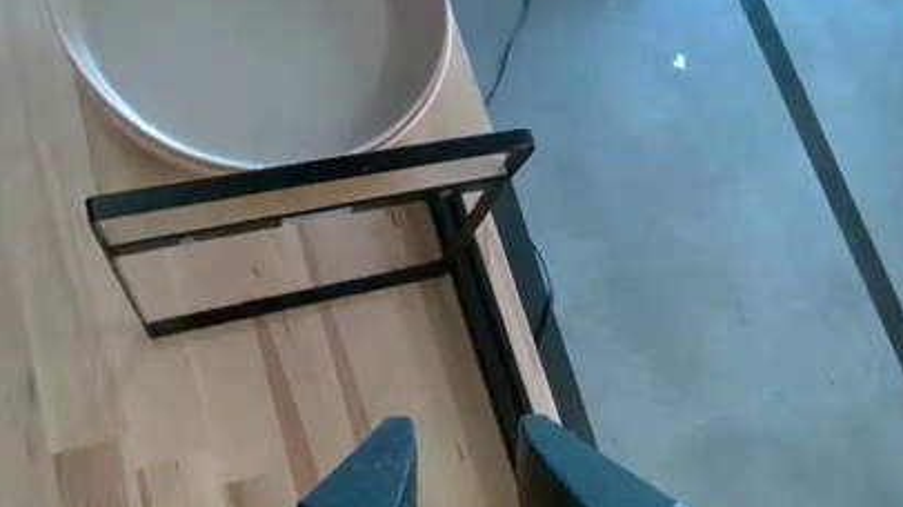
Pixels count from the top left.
Pointing the fingers straight at the beige plate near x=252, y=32 calls for a shift of 0.09 metres to the left and 0.07 metres up.
The axial distance from the jaws to the beige plate is 0.30 metres.
